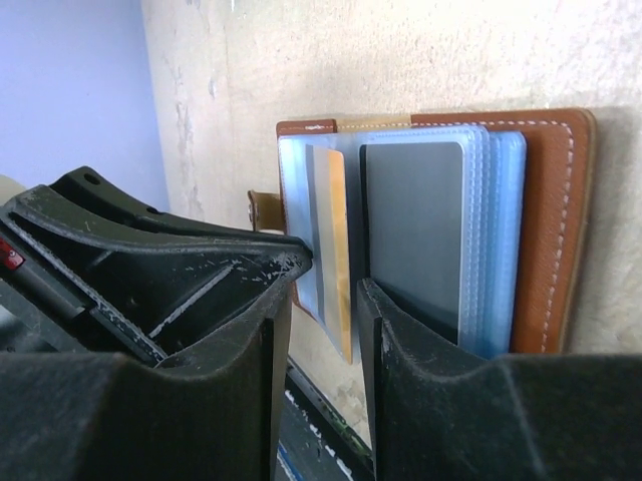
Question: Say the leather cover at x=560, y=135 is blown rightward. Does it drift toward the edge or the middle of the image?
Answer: the edge

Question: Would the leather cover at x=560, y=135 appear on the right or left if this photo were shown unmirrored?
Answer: right

